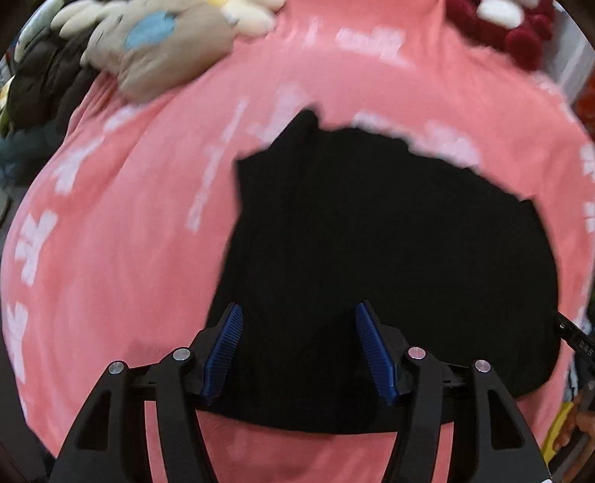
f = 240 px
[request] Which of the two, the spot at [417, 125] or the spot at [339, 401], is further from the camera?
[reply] The spot at [417, 125].
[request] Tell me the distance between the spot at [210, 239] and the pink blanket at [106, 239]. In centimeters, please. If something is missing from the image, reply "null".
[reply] Approx. 12.6 cm.
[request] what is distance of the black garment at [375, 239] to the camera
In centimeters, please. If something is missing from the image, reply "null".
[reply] Approx. 16.4 cm.
